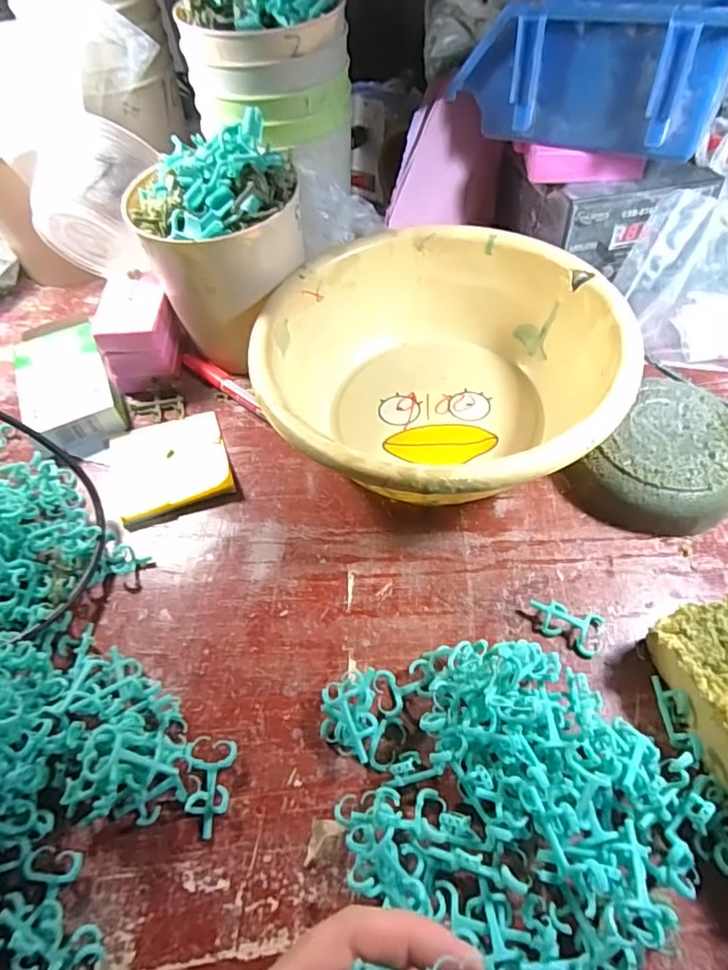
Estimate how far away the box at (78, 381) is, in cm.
41.3
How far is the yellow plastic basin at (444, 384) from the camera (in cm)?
36.5
